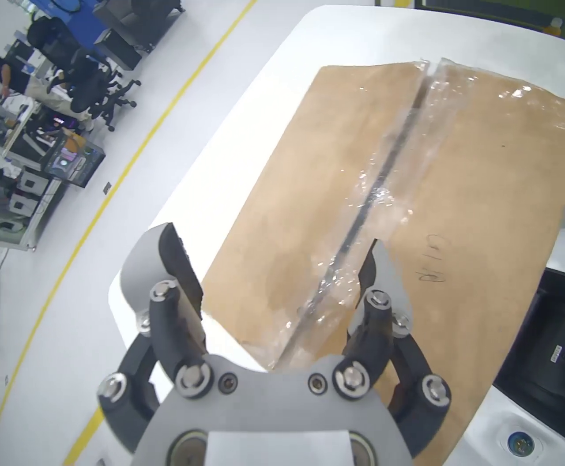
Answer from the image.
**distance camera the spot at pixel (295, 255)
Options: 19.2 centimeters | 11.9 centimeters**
19.2 centimeters

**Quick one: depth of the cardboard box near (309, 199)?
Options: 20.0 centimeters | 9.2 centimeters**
20.0 centimeters

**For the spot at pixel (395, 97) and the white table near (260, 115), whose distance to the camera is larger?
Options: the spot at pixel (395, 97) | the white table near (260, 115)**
the white table near (260, 115)

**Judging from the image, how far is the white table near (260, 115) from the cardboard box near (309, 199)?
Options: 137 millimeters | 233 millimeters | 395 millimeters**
395 millimeters

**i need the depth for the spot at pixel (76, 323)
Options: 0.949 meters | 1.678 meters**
1.678 meters

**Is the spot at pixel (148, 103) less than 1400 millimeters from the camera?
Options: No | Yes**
No

